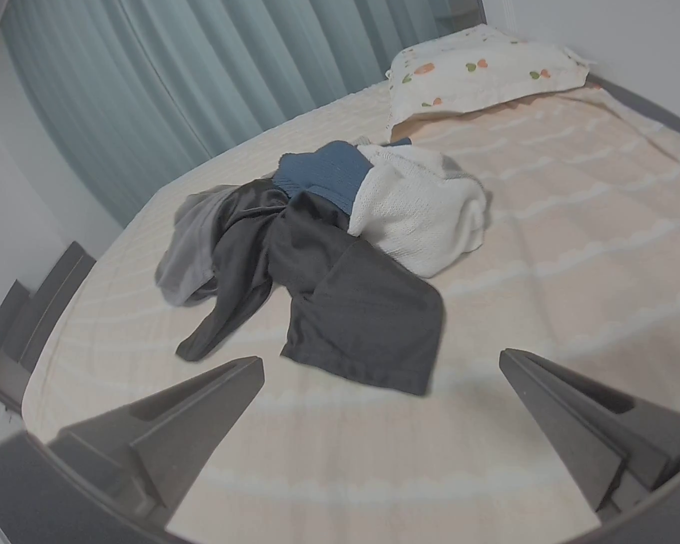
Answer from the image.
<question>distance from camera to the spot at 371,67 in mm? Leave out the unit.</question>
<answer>1053</answer>
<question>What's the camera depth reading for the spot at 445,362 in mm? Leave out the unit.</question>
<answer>192</answer>
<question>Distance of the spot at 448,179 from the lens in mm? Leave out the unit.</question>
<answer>238</answer>
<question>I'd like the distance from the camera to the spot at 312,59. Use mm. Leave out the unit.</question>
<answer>1048</answer>
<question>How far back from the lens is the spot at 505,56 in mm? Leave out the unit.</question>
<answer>328</answer>
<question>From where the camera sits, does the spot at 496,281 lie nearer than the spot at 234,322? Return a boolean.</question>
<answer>true</answer>
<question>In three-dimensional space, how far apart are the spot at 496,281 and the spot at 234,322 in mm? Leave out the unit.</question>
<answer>300</answer>
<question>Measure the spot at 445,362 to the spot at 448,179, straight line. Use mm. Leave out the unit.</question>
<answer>175</answer>
